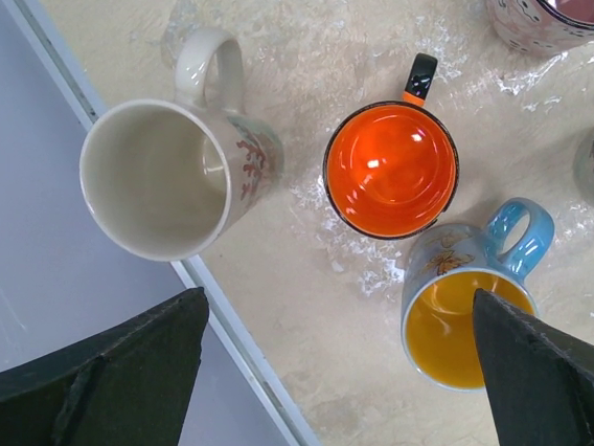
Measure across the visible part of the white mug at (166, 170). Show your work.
Physical size ≈ 13.0 cm
Edge pixels: (103, 228), (243, 101)
Apparent size = √((243 − 103)² + (228 − 101)²) = 189 px
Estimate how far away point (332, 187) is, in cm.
29.9
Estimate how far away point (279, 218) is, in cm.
39.5
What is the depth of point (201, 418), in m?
0.404
